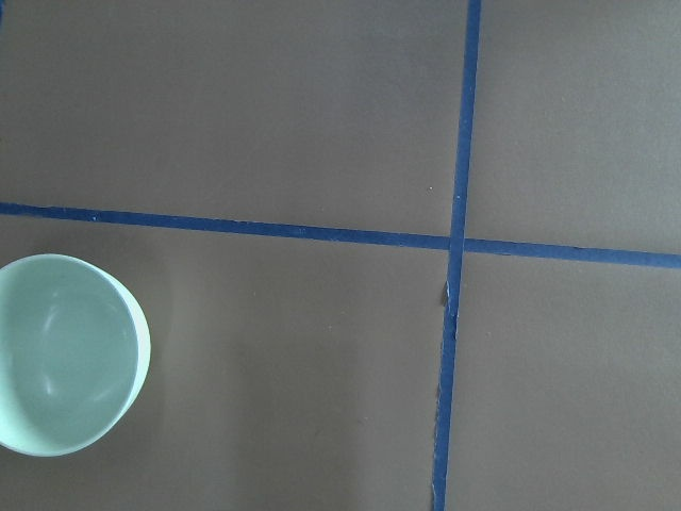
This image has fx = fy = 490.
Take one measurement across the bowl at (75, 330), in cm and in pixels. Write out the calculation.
Actual size: about 12.9 cm
Edge pixels: (75, 258), (75, 450)
Apparent size = 450 - 258 = 192 px
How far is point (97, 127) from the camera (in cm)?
40.5
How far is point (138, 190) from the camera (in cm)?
39.8
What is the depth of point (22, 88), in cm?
41.3
